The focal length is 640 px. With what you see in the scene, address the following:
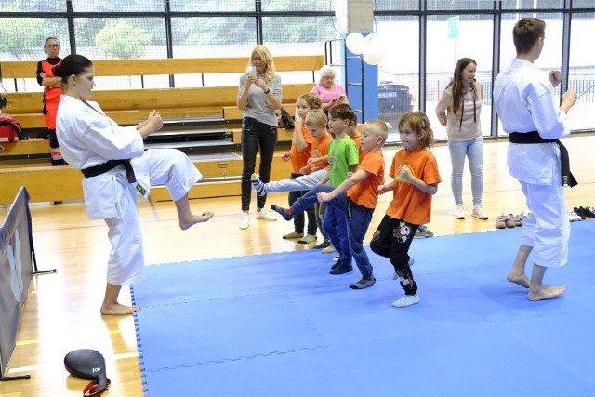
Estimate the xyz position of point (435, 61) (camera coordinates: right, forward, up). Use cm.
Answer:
(244, 1124, 242)

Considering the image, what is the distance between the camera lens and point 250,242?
543cm

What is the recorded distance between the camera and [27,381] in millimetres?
3113

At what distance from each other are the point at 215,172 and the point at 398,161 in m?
4.31

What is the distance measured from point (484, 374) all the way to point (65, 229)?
4521 mm

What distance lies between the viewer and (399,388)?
9.22 ft

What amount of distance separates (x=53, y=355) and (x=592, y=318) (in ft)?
9.64

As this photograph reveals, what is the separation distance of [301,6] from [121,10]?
9.28ft

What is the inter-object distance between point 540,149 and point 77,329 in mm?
2852

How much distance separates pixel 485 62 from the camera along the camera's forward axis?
1144 centimetres

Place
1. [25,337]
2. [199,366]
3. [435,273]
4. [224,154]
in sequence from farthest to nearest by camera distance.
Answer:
[224,154]
[435,273]
[25,337]
[199,366]

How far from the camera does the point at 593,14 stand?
11.9m

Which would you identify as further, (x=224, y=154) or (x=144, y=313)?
(x=224, y=154)

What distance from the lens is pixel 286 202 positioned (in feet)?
22.8

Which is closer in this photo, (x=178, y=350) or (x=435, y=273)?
(x=178, y=350)

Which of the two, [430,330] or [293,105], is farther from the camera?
[293,105]

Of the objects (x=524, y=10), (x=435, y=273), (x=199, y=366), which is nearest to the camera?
(x=199, y=366)

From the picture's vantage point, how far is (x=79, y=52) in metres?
9.57

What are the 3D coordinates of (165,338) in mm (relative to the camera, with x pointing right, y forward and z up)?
(-709, 3430, -757)

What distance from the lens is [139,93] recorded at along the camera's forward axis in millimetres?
8930

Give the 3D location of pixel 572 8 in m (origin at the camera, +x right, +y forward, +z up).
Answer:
(5.03, 11.64, 3.47)

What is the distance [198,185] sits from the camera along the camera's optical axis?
24.2 feet

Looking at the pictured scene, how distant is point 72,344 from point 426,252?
2.63 metres
